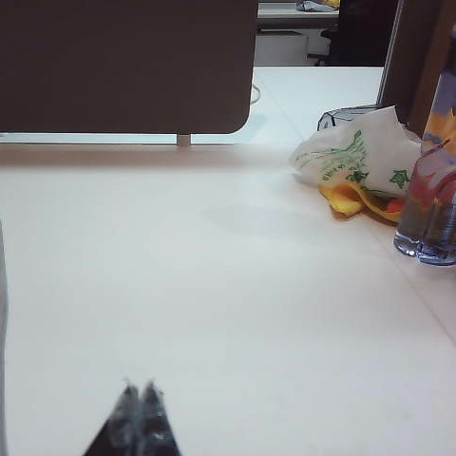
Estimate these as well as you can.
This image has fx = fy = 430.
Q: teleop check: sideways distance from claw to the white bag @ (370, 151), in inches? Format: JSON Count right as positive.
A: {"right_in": 8.1}
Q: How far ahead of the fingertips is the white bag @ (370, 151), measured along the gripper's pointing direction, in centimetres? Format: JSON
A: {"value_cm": 38.1}
